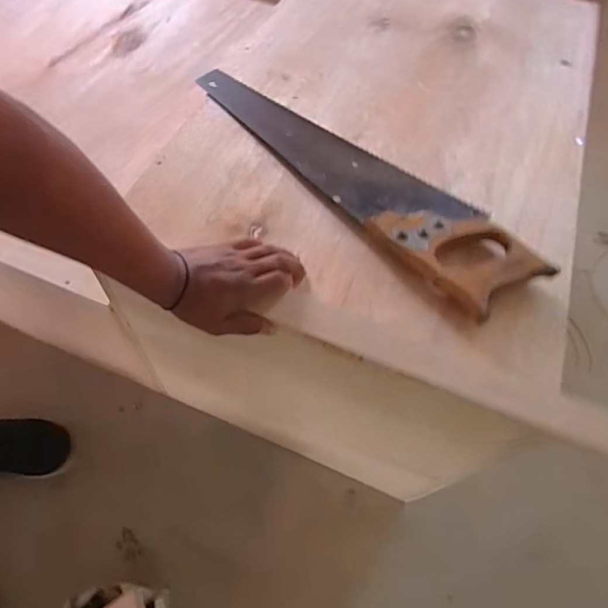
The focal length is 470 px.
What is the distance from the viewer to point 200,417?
0.972 meters

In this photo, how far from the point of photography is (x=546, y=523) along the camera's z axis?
1028 millimetres

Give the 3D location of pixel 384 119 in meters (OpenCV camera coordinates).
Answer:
(0.113, -0.266, 0.660)

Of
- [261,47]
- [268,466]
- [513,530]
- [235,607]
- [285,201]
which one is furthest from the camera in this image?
[513,530]

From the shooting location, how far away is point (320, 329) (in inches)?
18.56

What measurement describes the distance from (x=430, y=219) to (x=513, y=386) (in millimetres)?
200

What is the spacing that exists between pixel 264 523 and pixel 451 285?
60.3 cm

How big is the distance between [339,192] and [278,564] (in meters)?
0.658

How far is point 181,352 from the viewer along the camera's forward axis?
2.262 feet

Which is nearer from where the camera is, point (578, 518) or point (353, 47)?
point (353, 47)

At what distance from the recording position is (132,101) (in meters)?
0.870

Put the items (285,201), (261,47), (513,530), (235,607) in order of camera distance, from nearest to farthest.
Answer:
(285,201), (261,47), (235,607), (513,530)

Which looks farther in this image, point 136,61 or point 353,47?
point 136,61

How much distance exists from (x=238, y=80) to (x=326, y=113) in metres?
0.143

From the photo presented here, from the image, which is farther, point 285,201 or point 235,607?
point 235,607

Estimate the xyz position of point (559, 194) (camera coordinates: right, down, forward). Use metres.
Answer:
(0.337, -0.149, 0.636)

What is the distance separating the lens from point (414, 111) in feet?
2.197

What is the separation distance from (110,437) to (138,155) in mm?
563

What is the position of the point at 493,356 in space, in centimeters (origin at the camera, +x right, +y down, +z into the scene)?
(18.9, 5.0, 48.9)

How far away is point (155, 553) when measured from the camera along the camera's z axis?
839 millimetres

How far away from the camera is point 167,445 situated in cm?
94.4

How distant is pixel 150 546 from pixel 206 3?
115.1cm

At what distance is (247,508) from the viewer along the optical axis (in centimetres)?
88.5
